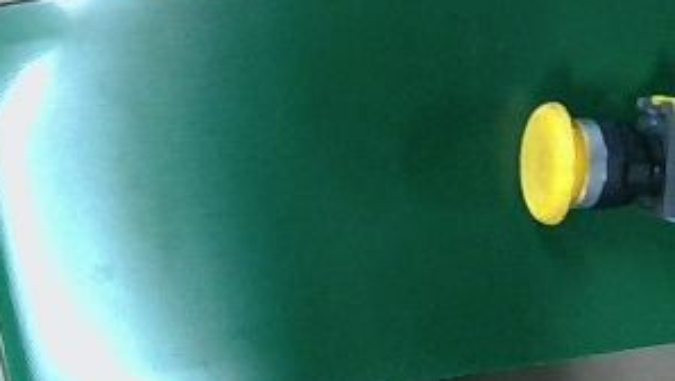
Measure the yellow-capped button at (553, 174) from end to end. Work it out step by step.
True size ~ 3.8 cm
Edge pixels: (553, 103), (553, 223)
Size in the image = 223 - 103 = 120 px
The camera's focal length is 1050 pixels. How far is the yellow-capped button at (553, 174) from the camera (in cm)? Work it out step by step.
Depth = focal length * true size / size in the image = 1050 * 3.8 / 120 = 33.2 cm
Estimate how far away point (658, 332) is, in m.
0.363
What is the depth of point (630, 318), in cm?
36.2
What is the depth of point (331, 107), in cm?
34.6
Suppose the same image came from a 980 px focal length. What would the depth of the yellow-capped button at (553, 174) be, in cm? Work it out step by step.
Depth = focal length * true size / size in the image = 980 * 3.8 / 120 = 31.0 cm
